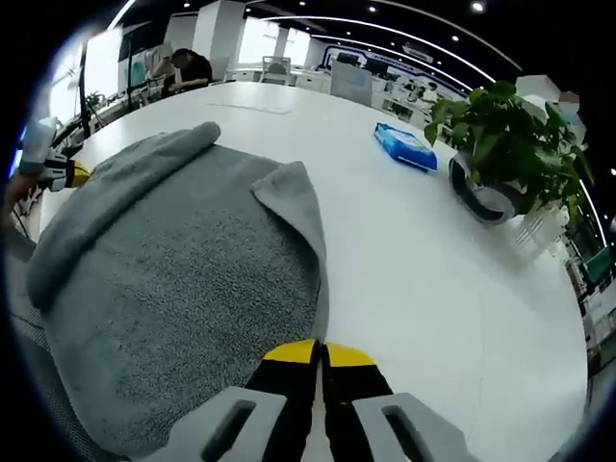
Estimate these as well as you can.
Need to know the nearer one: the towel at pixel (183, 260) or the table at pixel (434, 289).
When the towel at pixel (183, 260) and the table at pixel (434, 289) are compared by distance to the camera, the closer is the towel.
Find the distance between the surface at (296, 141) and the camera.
The surface at (296, 141) sits 0.301m from the camera.
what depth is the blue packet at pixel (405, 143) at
The range from the camera to the blue packet at pixel (405, 143) is 0.337m.
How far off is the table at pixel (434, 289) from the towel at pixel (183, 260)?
distance from the towel at pixel (183, 260) to the table at pixel (434, 289) is roughly 0.211m
